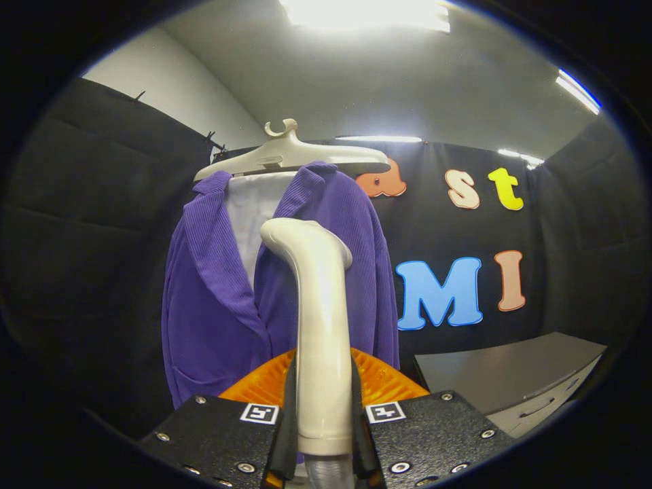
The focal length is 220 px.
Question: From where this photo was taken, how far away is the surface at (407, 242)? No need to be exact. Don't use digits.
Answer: Eighty-three centimetres

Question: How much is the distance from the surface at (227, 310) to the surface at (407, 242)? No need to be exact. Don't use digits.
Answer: Seventy-three centimetres

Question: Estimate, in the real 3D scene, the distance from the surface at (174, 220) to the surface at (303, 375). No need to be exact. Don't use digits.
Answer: One hundred centimetres

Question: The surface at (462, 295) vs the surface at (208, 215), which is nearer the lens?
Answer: The surface at (208, 215)

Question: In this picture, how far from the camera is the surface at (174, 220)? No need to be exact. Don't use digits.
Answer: Eighty-two centimetres

